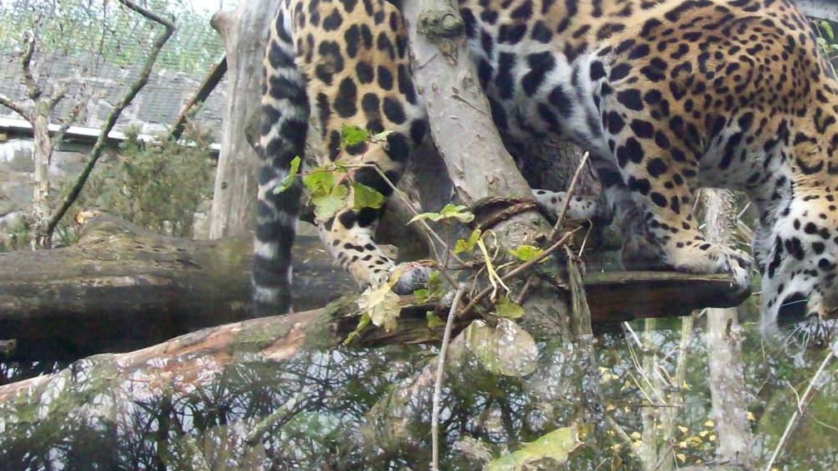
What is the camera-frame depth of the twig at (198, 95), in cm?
480.0
